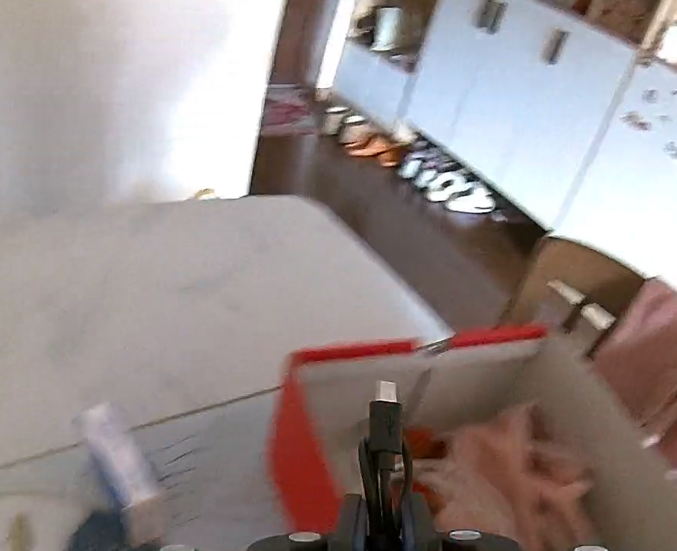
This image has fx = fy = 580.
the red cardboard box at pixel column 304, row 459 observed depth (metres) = 0.31
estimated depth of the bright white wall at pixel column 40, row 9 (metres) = 0.97
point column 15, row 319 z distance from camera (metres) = 0.45
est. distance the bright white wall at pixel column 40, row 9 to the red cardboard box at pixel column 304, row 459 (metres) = 1.10
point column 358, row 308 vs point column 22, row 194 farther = point column 22, row 194
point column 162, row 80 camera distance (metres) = 1.24
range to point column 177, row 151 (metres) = 1.38
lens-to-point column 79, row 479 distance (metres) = 0.35
